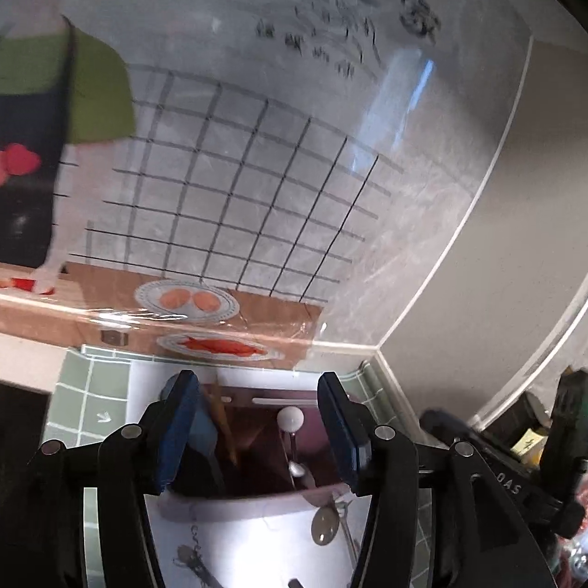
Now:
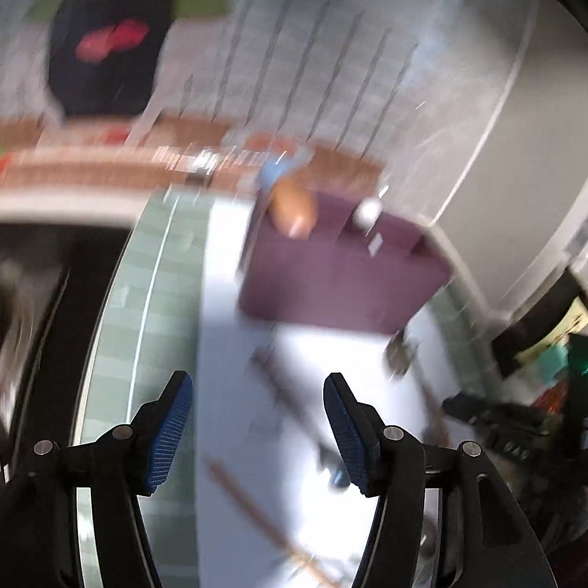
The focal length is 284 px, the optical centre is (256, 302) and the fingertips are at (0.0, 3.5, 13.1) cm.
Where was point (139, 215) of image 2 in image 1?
[57, 375]
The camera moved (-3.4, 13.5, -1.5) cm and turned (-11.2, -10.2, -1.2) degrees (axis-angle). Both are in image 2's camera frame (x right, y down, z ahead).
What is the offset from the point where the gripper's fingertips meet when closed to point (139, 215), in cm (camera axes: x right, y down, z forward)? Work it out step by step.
In image 1: (57, 375)
Lens distortion: too large to triangulate
Estimated depth ≈ 31.0 cm
Right of the camera ≈ -14.1 cm
Down from the camera ≈ -10.5 cm
From the fingertips = (right, down, depth) − fingertips = (-14.1, -10.5, 31.0) − (0.0, 3.5, 13.1) = (-14.1, -14.0, 17.9) cm
Is that point where the fingertips would close? no
